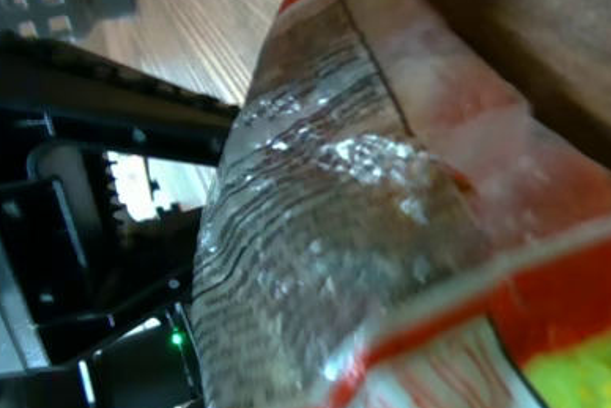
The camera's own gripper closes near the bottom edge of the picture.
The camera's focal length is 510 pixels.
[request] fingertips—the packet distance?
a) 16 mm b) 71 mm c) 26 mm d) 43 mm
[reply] d
